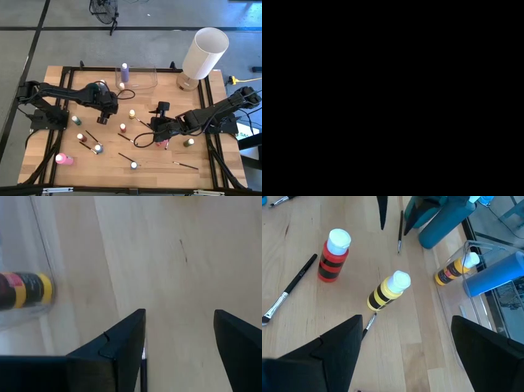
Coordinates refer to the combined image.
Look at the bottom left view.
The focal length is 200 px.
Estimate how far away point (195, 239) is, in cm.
17.3
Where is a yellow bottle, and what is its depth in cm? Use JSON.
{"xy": [8, 290], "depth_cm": 16.0}
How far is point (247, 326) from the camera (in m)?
0.082
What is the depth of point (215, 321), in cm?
10.4
